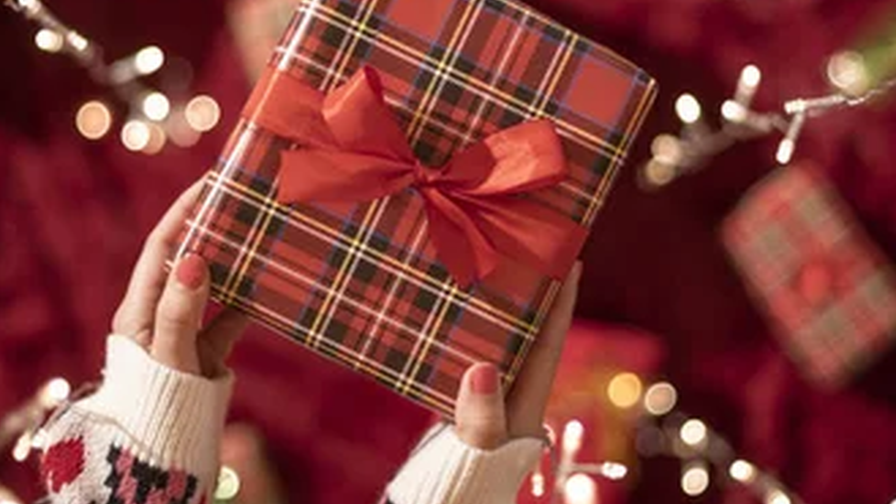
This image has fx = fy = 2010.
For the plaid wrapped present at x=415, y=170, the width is 0.198 m.
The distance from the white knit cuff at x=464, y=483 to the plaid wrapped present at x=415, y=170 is 0.178 m.
